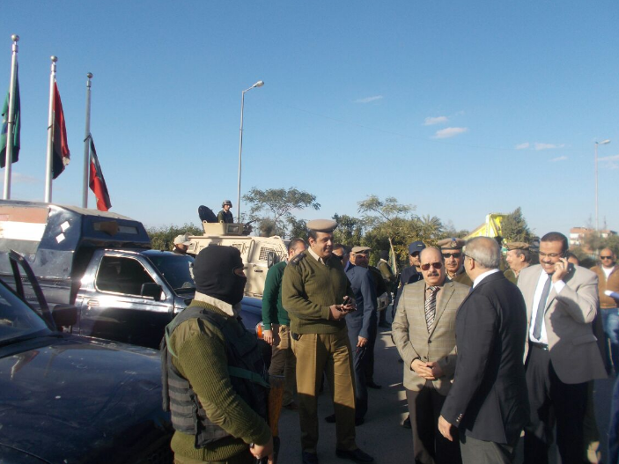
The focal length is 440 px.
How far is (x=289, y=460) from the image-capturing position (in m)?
3.82

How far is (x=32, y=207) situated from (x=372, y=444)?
5.39 m

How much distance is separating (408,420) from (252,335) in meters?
3.09

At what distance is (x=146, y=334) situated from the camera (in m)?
5.21

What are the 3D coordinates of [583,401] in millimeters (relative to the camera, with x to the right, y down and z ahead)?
(2017, 1253, 3265)

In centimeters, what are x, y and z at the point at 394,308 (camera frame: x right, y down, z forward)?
(126, 114, 660)

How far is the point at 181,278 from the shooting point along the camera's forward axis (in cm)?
577

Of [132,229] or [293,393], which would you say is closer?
[293,393]

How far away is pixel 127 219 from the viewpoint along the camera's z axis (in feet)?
22.1

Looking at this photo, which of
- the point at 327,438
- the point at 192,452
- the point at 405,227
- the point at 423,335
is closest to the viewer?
the point at 192,452

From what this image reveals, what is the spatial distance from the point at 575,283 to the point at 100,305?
5.01m

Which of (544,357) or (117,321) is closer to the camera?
(544,357)

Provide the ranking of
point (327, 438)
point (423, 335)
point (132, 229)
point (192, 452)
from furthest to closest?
point (132, 229) > point (327, 438) > point (423, 335) > point (192, 452)

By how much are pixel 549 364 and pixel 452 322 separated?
0.91 meters

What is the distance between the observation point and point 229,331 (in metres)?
1.99

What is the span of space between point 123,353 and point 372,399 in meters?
3.38

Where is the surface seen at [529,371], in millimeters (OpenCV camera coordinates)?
(1739, 1107, 3502)

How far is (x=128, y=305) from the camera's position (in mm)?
5308

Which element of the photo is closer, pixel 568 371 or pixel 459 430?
pixel 459 430

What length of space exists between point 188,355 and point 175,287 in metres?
3.89

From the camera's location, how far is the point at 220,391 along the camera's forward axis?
1.80 metres

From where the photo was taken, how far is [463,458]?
2.59 m

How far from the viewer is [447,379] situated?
3.11 m
